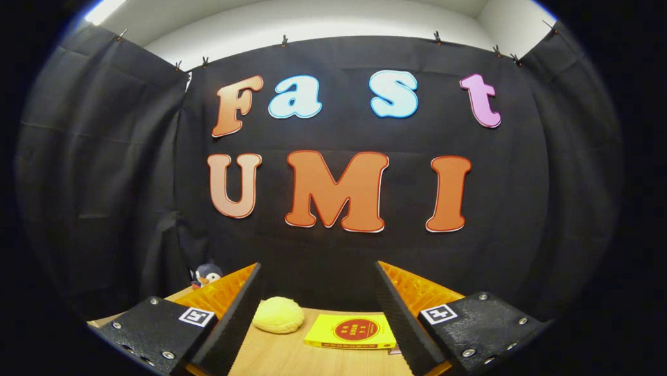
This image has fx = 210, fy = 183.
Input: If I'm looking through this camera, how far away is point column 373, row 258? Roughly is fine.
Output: The z-distance from the camera to point column 373, row 258 is 74 centimeters.
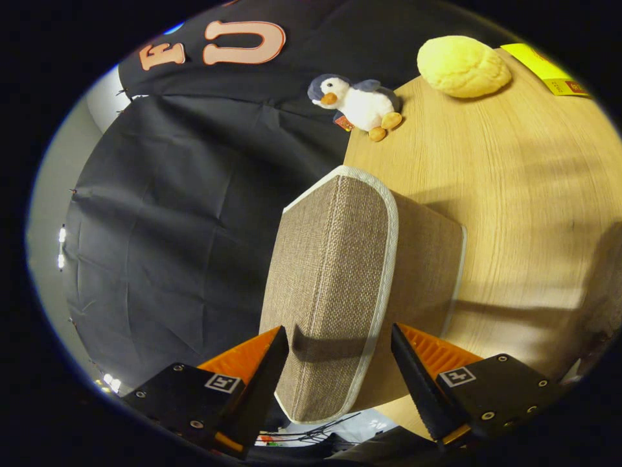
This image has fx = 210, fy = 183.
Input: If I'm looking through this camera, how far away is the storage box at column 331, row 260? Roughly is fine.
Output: The z-distance from the camera to the storage box at column 331, row 260 is 14 centimeters.
